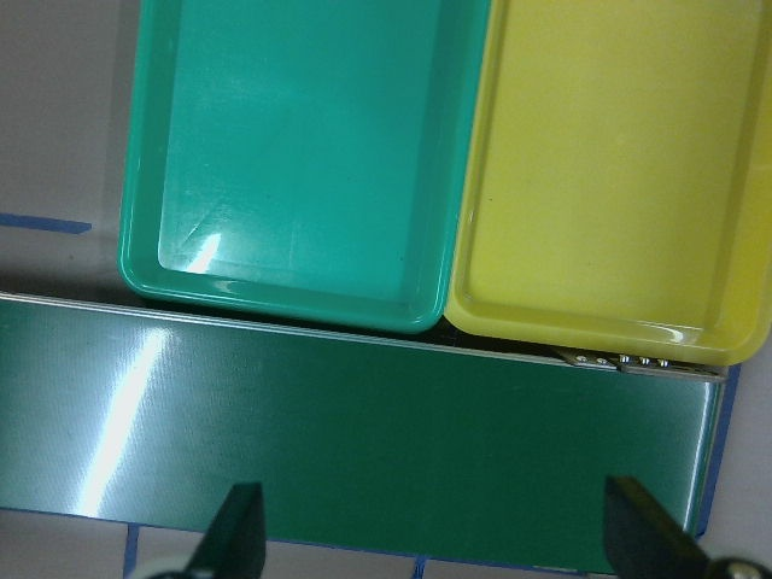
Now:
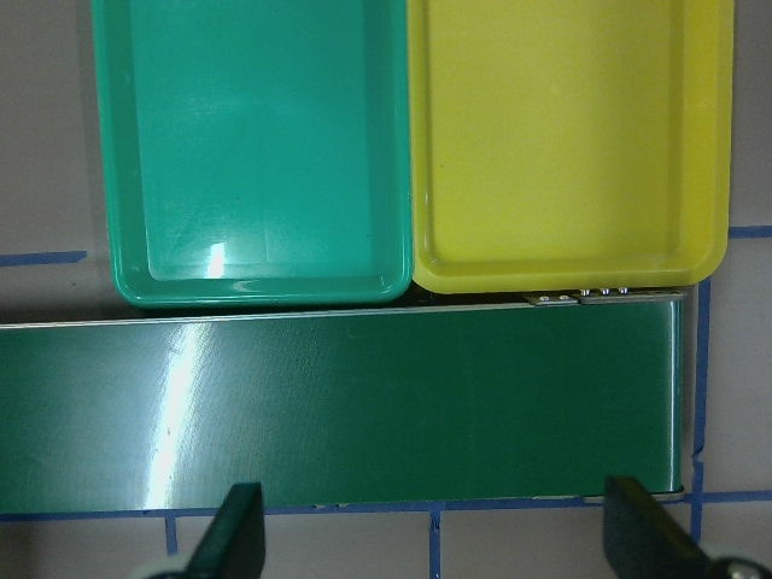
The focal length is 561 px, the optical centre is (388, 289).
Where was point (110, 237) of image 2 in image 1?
[122, 214]
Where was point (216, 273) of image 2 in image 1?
[230, 271]
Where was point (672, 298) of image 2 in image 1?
[713, 380]
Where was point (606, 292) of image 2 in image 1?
[645, 362]
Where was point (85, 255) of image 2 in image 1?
[89, 227]
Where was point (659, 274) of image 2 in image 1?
[696, 350]
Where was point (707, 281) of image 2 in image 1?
[741, 363]
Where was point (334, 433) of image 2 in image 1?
[336, 467]
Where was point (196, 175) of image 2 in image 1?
[226, 163]
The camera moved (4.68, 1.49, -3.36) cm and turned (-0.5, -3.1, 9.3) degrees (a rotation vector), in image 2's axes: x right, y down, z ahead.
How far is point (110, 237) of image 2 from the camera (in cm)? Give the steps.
Match in image 1: (122, 214)
Lens distortion: small
Without the rotation = (122, 214) rotated by (0.5, 3.1, -9.3) degrees = (149, 251)
Parallax in x = 149 - 110 = 39 px
Pixels from centre = 149 - 388 = -239 px
Depth = (focal length · move right - pixels from centre · move ahead) / parallax = (561 · 4.68 - (-239) · (-3.36)) / 39 = (2625.48 - 803.04) / 39 = 1822.44 / 39 = 46.7 cm
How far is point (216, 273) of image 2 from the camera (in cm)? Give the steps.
Match in image 1: (230, 271)
Lens distortion: small
Without the rotation = (230, 271) rotated by (0.5, 3.1, -9.3) degrees = (261, 289)
Parallax in x = 261 - 216 = 45 px
Pixels from centre = 261 - 388 = -127 px
Depth = (focal length · move right - pixels from centre · move ahead) / parallax = (561 · 4.68 - (-127) · (-3.36)) / 45 = (2625.48 - 426.72) / 45 = 2198.76 / 45 = 48.9 cm
